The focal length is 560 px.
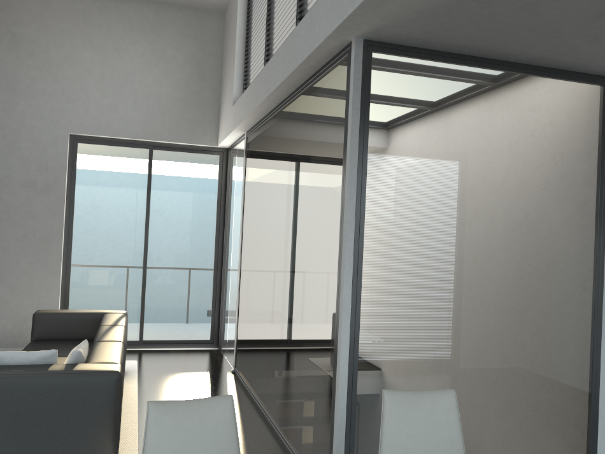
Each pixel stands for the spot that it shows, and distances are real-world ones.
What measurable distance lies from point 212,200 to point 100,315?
235 centimetres

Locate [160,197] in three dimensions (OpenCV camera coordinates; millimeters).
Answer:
(-1870, -386, 7435)

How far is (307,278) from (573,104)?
6.76 feet

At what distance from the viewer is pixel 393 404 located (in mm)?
2250

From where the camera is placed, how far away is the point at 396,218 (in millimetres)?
3275

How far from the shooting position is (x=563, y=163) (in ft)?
11.8

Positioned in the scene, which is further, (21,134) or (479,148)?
(21,134)

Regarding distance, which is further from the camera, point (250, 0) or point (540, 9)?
point (250, 0)

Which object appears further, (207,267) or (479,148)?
(207,267)

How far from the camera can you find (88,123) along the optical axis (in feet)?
23.2

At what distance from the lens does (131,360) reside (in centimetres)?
660

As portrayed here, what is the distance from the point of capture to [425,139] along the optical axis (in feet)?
10.9

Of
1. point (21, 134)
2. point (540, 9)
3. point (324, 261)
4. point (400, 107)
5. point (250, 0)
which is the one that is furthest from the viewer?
point (21, 134)

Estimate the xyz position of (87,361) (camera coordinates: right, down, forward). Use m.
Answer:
(-1.43, 0.90, 3.76)

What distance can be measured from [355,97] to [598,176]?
1743 mm

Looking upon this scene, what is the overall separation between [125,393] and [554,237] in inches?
156

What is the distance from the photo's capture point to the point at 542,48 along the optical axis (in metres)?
3.23

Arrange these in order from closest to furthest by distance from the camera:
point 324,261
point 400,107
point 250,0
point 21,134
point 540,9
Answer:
point 540,9 < point 400,107 < point 324,261 < point 250,0 < point 21,134

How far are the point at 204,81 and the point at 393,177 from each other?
4870 millimetres

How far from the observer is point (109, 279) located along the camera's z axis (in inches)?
285

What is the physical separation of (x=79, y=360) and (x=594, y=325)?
3362 millimetres

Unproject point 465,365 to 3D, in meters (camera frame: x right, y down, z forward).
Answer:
(0.98, 0.83, 3.40)

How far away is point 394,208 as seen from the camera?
327 cm
